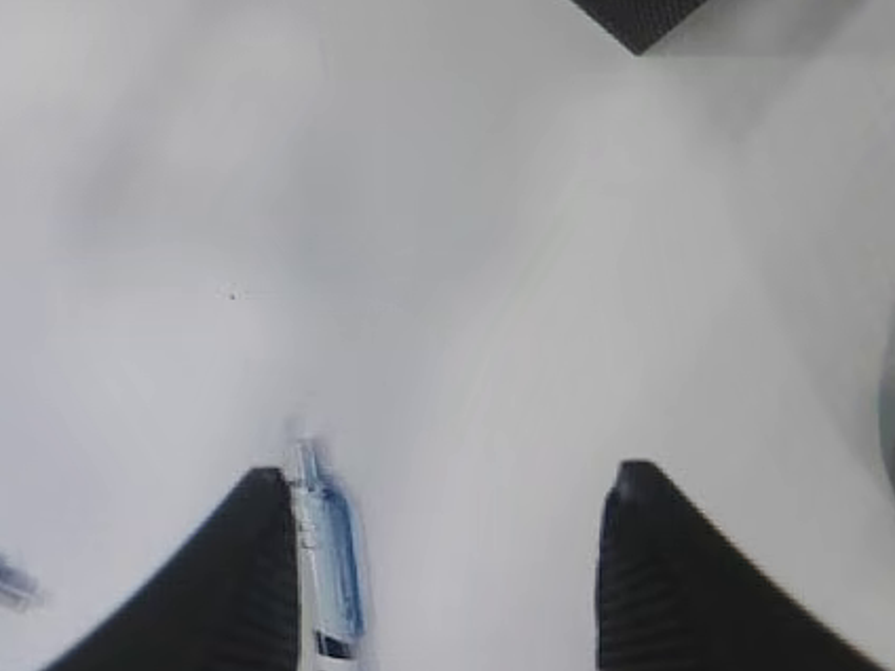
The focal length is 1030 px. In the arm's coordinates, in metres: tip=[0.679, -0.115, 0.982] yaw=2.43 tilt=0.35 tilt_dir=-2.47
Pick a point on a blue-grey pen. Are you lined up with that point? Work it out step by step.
Blue-grey pen: at (332, 623)
Where the gripper would land: (391, 307)
Offset right in the picture ≈ -0.019 m
Offset up in the picture ≈ -0.093 m
Picture right, in the arm's axes = (cos(yaw), sin(yaw)) = (cos(2.43), sin(2.43)) = (-0.757, 0.653)
Picture up, in the arm's axes = (-sin(yaw), cos(yaw)) = (-0.653, -0.757)
Move = offset right * picture right + offset up * picture up = -0.019 * (-0.757, 0.653) + (-0.093) * (-0.653, -0.757) = (0.075, 0.058) m
New position = tip + move = (0.679, -0.115) + (0.075, 0.058) = (0.754, -0.057) m
Distance to move = sqrt(0.075^2 + 0.058^2) = 0.095 m
Lined up (within 0.02 m)? 0.095 >= 0.02, so no
